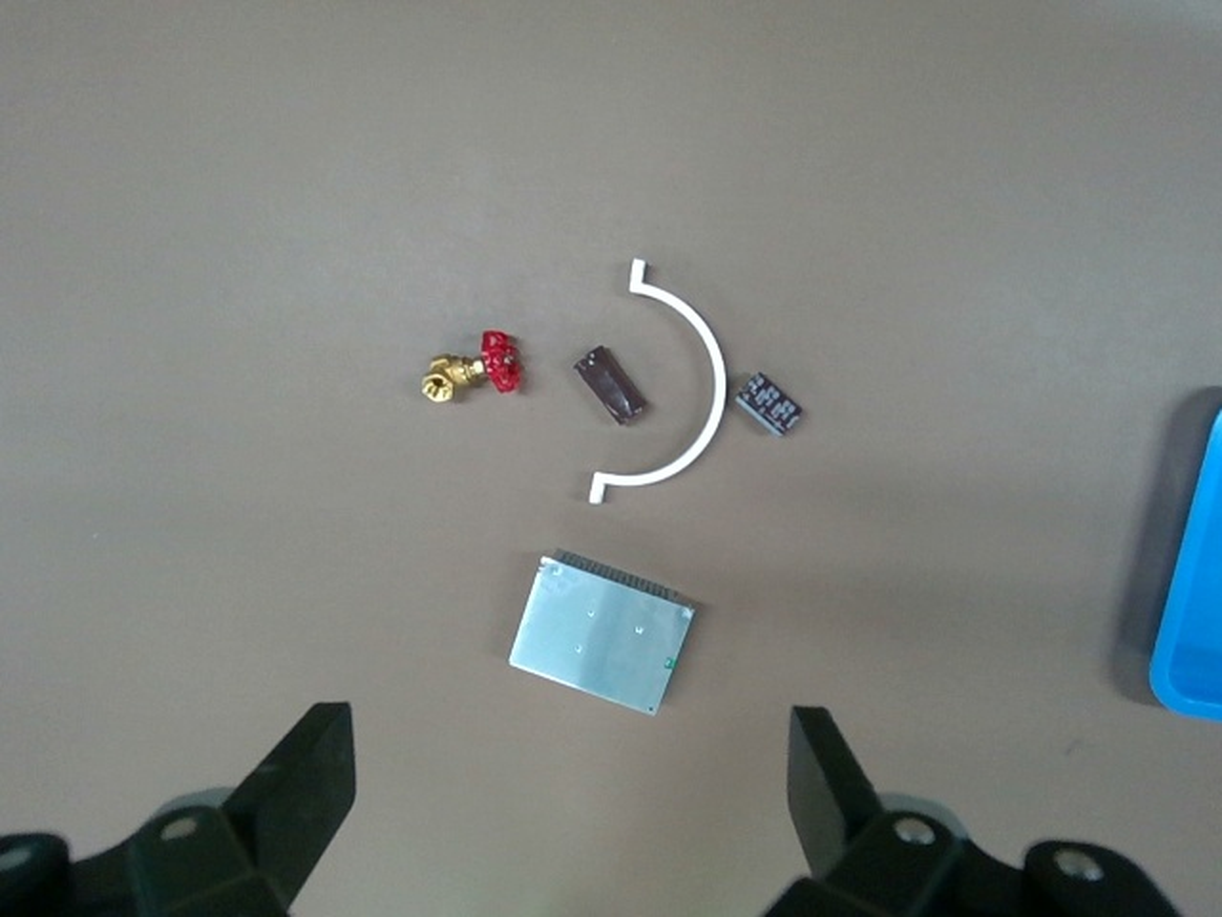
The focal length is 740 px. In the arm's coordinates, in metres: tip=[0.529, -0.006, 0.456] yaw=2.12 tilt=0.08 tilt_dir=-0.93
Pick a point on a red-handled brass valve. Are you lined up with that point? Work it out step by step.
Red-handled brass valve: at (499, 362)
Going straight down, the gripper lands at: (651, 487)
Gap right in the image ~ -0.114 m
Gap up in the image ~ 0.106 m
Image right, in the arm's axes = (cos(yaw), sin(yaw)) = (cos(2.12), sin(2.12)) = (-0.522, 0.853)
Image up, in the arm's axes = (-sin(yaw), cos(yaw)) = (-0.853, -0.522)
Move = gap right * image right + gap up * image up = -0.114 * (-0.522, 0.853) + 0.106 * (-0.853, -0.522) = (-0.031, -0.153) m
New position = tip + move = (0.529, -0.006) + (-0.031, -0.153) = (0.498, -0.159) m
Length of the move = sqrt((-0.031)**2 + (-0.153)**2) = 0.156 m
Lined up (within 0.02 m)? 0.156 >= 0.02, so no
